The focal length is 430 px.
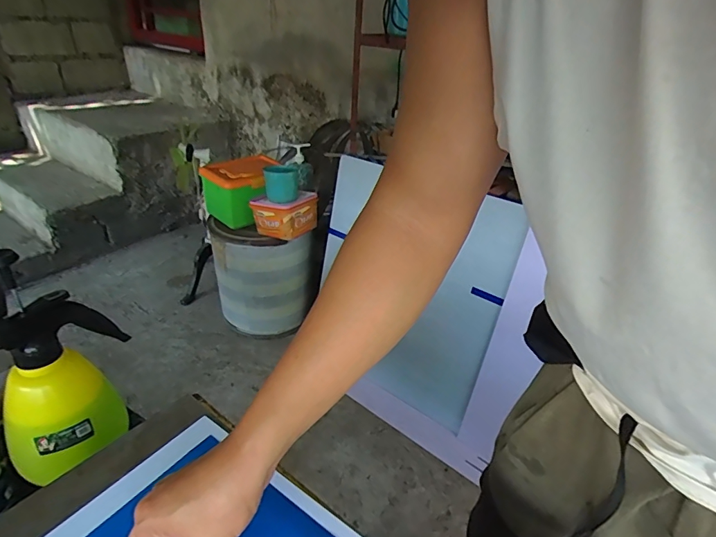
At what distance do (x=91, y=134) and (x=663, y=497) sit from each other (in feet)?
8.75

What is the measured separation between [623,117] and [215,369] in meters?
1.60

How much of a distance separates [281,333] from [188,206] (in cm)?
113.3

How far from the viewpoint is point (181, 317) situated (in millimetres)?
1838

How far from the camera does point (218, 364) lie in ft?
5.36

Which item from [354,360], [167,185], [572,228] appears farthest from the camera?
[167,185]

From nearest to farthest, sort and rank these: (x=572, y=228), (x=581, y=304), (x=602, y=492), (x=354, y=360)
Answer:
(x=572, y=228), (x=581, y=304), (x=354, y=360), (x=602, y=492)

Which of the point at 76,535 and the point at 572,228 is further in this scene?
the point at 76,535

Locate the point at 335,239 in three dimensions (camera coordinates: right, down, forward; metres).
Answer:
(-0.083, -0.108, 1.585)

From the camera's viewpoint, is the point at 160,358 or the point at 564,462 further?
the point at 160,358

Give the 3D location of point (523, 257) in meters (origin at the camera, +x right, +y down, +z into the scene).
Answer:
(0.441, -0.030, 1.148)

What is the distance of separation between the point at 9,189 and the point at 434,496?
8.442 ft

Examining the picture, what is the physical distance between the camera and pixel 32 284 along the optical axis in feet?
6.31

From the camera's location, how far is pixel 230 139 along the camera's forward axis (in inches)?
99.94

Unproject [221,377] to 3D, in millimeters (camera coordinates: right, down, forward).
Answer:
(-497, 397, 1572)

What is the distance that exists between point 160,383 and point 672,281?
5.253ft

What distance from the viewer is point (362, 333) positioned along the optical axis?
0.36 meters

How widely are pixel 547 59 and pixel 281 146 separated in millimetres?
2246

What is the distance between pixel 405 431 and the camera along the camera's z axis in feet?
4.50

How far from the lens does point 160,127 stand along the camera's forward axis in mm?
2350

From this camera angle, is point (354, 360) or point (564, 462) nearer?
point (354, 360)

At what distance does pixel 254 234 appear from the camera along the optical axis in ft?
5.11

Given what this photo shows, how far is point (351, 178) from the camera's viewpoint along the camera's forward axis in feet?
5.03
